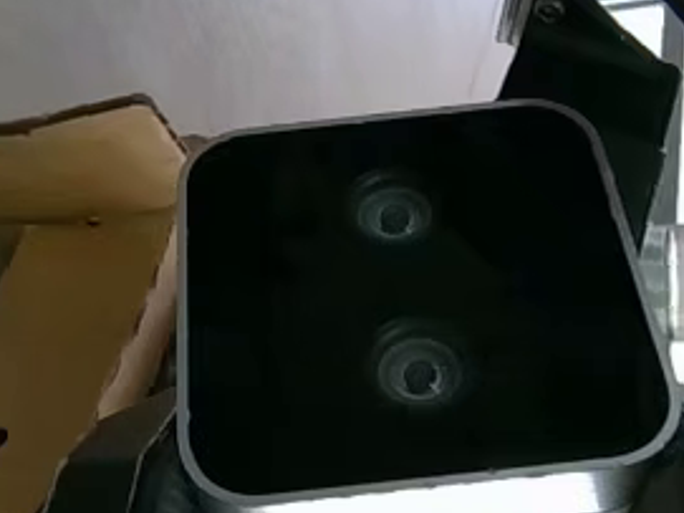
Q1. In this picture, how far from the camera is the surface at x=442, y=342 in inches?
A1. 3.8 inches

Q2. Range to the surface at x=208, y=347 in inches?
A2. 3.8 inches

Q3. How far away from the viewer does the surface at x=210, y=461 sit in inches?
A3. 3.5 inches

